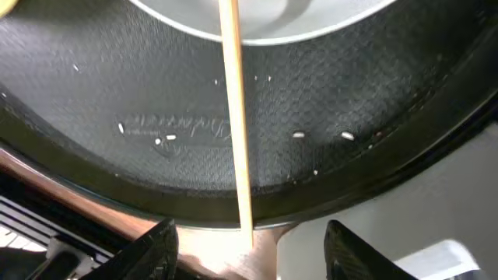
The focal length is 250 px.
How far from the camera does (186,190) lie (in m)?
0.198

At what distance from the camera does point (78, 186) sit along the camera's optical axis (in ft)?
0.649

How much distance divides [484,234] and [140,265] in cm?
11.8

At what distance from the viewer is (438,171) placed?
4.73 inches

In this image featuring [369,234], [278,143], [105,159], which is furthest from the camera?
[105,159]

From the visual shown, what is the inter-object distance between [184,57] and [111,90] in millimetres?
59

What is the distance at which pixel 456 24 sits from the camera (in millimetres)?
112

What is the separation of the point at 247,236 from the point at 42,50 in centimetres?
18.1

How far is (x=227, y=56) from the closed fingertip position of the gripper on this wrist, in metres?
0.073

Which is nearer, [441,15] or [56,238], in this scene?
[441,15]

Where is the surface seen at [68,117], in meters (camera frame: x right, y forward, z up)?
(-0.132, 0.185, 0.016)

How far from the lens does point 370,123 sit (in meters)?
0.142

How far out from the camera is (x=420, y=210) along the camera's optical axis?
0.117 metres

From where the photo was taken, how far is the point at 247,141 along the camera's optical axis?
0.164 metres

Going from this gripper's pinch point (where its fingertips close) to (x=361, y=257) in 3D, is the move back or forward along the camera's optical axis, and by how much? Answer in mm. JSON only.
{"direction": "back", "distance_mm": 30}

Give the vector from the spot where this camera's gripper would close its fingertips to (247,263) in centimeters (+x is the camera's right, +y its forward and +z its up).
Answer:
(0.1, 14.3, -8.3)

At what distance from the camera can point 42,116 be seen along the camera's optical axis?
0.624 ft

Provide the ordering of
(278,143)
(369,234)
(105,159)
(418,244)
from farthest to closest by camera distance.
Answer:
(105,159)
(278,143)
(369,234)
(418,244)

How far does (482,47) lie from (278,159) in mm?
114

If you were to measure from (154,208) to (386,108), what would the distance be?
177 mm

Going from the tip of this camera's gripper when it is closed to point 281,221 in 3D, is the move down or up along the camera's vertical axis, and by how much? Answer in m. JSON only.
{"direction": "down", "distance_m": 0.020}

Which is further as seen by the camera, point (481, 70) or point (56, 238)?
point (56, 238)

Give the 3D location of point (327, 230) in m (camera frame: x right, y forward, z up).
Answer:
(0.028, 0.088, -0.032)

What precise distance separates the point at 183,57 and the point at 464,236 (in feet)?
0.508

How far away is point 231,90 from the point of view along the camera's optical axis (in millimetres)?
119

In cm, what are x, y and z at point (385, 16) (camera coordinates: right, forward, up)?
(6.4, 11.6, 5.7)

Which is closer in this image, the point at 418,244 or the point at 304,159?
the point at 418,244
